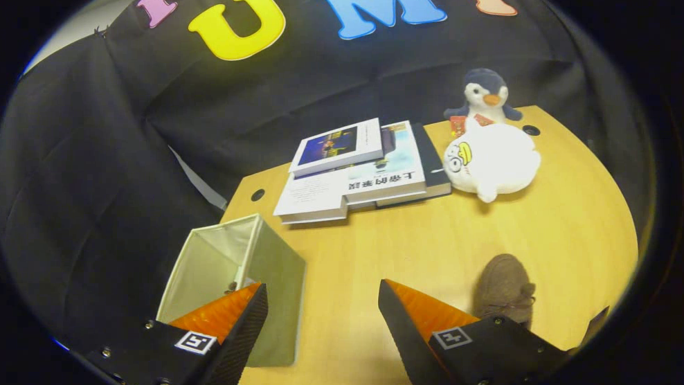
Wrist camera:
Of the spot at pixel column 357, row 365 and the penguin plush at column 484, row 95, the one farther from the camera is the penguin plush at column 484, row 95.
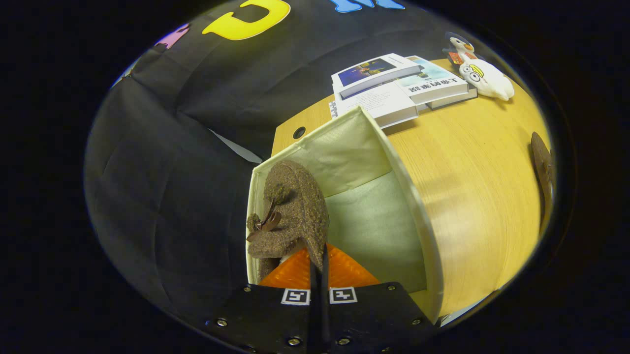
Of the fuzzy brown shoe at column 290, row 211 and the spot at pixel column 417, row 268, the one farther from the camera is the spot at pixel column 417, row 268.
